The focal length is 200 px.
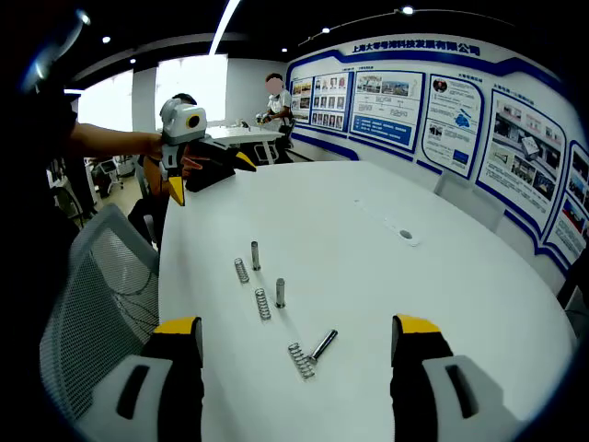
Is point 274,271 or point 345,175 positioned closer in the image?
point 274,271

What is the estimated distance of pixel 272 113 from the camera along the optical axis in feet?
8.199

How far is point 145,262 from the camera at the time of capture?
0.312 m

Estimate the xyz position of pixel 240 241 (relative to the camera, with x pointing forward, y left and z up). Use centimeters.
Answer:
(40.9, 12.4, -3.0)

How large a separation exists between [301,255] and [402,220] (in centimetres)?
36.9

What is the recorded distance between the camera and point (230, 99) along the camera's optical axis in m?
3.579

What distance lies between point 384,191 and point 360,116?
2.288 meters

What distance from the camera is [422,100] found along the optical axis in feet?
4.908

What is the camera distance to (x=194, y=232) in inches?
16.62

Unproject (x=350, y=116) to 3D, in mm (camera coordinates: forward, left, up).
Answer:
(2588, -811, 1731)

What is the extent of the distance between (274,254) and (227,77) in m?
4.748

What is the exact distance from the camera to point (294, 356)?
0.214 metres

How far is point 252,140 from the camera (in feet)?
6.728

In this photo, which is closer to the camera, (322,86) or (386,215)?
(386,215)

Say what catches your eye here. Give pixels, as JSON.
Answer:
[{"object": "mesh chair", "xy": [93, 305]}]

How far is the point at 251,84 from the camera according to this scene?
140.25 inches

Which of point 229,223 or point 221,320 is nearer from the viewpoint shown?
point 221,320

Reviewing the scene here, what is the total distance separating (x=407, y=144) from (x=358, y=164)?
1388mm
